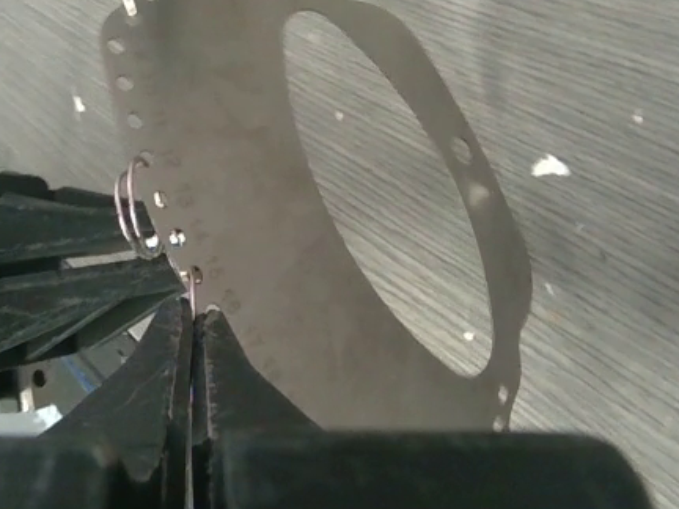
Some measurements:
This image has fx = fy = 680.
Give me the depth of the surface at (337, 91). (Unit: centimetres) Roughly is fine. About 27 cm
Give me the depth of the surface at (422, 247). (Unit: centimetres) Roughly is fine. About 25 cm
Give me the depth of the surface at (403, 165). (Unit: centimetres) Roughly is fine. About 25 cm
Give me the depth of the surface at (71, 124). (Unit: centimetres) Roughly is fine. About 39 cm
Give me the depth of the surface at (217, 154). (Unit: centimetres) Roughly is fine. About 16 cm
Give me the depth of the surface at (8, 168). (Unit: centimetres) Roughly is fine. About 45 cm
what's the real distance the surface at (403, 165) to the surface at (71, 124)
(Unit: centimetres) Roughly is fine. About 24 cm
